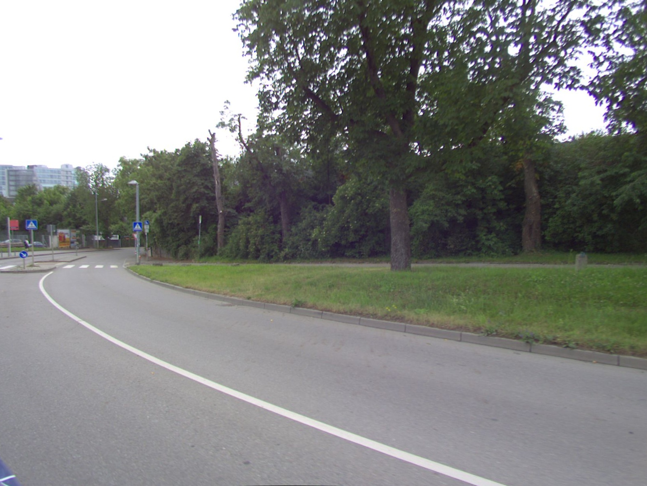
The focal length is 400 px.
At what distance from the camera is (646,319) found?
6.33 metres

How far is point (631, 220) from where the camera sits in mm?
21173

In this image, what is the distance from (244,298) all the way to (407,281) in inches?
173

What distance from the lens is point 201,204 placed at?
2970 cm

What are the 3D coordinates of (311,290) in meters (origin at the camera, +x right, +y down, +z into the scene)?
(-0.34, 1.24, 10.79)

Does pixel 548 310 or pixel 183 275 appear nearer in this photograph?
pixel 548 310

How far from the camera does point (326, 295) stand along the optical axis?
10.2 metres

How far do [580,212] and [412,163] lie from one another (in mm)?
11205

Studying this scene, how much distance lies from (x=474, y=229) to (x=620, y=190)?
643 cm

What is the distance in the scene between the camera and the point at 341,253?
2382cm

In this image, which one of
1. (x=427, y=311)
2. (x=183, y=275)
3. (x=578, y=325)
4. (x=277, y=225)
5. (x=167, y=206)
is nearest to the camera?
(x=578, y=325)

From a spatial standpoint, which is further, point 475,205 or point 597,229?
point 475,205

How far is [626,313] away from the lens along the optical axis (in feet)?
21.5

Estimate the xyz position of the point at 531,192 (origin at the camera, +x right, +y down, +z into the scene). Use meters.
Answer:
(9.90, -2.33, 20.08)

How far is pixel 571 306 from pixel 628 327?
1186 millimetres

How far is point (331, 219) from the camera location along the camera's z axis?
77.2 feet

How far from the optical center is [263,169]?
25.3 meters

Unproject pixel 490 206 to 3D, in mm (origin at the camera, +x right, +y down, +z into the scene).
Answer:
(8296, -1779, 20875)

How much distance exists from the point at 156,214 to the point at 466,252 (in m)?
30.4

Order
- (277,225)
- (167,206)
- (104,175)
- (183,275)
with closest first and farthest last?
(183,275) → (277,225) → (167,206) → (104,175)

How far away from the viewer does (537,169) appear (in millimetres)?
21229

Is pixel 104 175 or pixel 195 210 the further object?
pixel 104 175

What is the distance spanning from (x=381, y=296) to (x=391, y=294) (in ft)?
0.79
